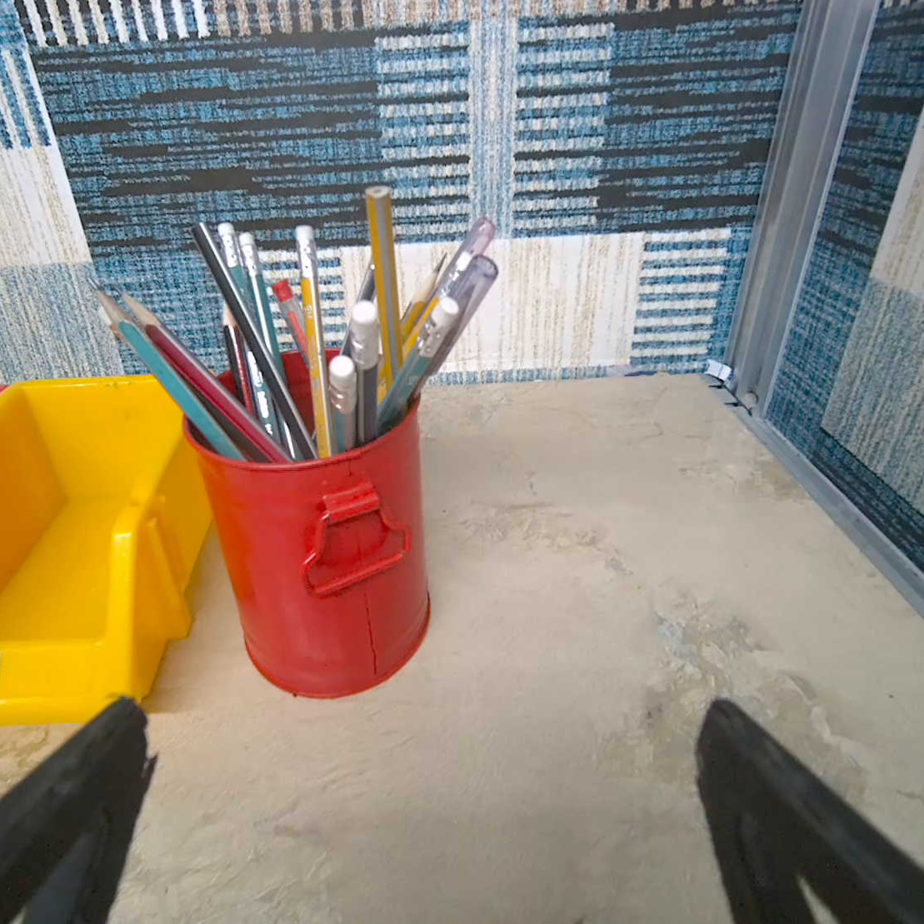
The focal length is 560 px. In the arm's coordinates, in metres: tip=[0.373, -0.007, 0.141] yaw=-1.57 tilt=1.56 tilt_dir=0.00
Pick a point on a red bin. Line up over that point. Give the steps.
Red bin: pixel (323, 542)
Spot straight below the gripper: below the picture
Offset right in the picture ≈ -0.035 m
Offset up in the picture ≈ 0.100 m
Picture right, in the arm's axes = (cos(yaw), sin(yaw)) = (cos(-1.57), sin(-1.57)) = (0.001, -1.000)
Picture up, in the arm's axes = (-sin(yaw), cos(yaw)) = (1.000, 0.001)
Move = offset right · picture right + offset up · picture up = -0.035 · (0.001, -1.000) + 0.100 · (1.000, 0.001) = (0.100, 0.035) m
Target = tip + move = (0.373, -0.007) + (0.100, 0.035) = (0.473, 0.028) m
Distance to move = √(0.100² + 0.035²) = 0.106 m
Lined up already (within 0.02 m)? 0.106 ≥ 0.02, so no
